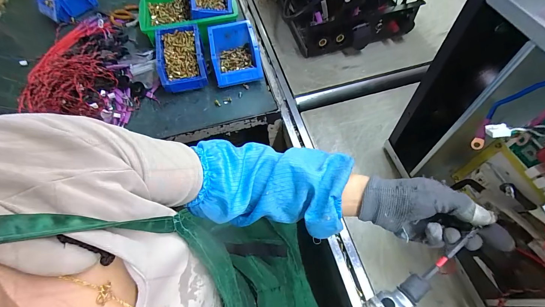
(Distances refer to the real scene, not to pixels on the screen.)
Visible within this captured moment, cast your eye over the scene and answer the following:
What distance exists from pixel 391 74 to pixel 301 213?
1.651 feet

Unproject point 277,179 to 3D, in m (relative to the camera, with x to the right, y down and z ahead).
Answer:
(0.007, 0.033, 0.325)

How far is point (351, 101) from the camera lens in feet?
2.000

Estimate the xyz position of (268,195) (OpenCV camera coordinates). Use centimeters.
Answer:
(-0.5, 5.4, 33.0)

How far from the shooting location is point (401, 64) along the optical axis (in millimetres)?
648

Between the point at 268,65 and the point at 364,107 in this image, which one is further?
the point at 268,65

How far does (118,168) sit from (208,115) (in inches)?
15.29

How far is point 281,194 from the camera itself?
0.333 m

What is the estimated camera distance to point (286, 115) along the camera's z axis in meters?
0.608

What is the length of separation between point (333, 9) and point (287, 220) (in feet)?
2.031

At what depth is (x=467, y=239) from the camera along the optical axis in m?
0.271

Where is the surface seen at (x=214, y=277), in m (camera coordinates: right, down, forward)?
(-0.059, 0.127, 0.264)

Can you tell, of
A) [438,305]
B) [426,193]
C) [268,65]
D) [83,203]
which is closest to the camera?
[83,203]

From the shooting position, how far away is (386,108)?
59.3 centimetres

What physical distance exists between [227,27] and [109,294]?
2.019 feet

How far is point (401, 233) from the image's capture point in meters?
0.318

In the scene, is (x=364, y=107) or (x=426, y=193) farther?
(x=364, y=107)

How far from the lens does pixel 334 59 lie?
0.684m

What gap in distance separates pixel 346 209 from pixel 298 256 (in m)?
0.288

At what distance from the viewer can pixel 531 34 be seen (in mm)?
232

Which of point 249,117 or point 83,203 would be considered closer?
point 83,203

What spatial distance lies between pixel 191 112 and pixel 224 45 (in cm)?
21.4

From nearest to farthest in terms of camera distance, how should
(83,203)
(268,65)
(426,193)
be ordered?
(83,203) → (426,193) → (268,65)
